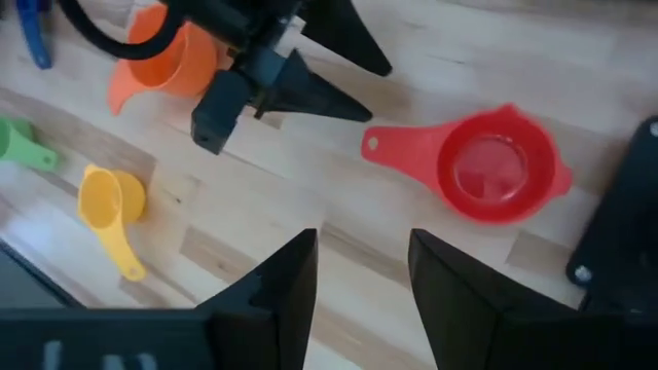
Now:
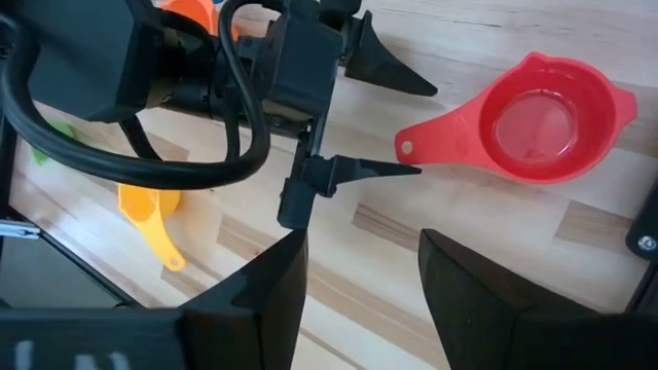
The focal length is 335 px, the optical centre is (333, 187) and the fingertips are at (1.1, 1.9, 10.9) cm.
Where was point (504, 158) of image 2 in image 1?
[458, 193]
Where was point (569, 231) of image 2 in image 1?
[517, 259]
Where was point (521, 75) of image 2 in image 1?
[489, 119]
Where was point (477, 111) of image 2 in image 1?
[442, 138]
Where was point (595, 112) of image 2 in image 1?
[541, 171]
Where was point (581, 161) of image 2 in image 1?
[522, 209]
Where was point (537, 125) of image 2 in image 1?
[492, 168]
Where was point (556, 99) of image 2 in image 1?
[513, 148]
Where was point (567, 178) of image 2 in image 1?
[509, 221]
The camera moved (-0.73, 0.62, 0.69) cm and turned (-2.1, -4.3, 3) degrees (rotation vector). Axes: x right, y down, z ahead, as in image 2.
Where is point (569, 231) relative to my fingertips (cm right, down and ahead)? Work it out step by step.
Match in image 1: (517, 259)
Lens distortion: small
Without the rotation = (517, 259) rotated by (2.1, 4.3, -3) degrees = (553, 239)
Parallax in x = 553 - 569 = -16 px
Pixels from centre = 553 - 333 = 220 px
Depth = (focal length × move right - pixels from centre × move ahead) / parallax = (335 × (-0.73) - 220 × 0.69) / (-16) = (-244.55 - 151.8) / (-16) = -396.35 / (-16) = 24.8 cm
Right of the camera = (x - centre x) × depth / focal length = (569 - 333) × 24.8 / 335 = 17.5 cm
Down from the camera = (y - centre y) × depth / focal length = (231 - 187) × 24.8 / 335 = 3.3 cm
From the fingertips = (right, down, depth) - fingertips = (17.5, 3.3, 24.8) - (1.1, 1.9, 10.9) = (16.4, 1.4, 13.9) cm
Between the fingers? no
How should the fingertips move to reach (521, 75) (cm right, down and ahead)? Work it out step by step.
Match in image 1: (489, 119)
Lens distortion: too large to triangulate
Depth ≈ 21.2 cm
Right of the camera ≈ 12.0 cm
Down from the camera ≈ -7.2 cm
From the fingertips = (right, down, depth) - fingertips = (12.0, -7.2, 21.2) - (1.1, 1.9, 10.9) = (10.9, -9.1, 10.3) cm
Between the fingers? no
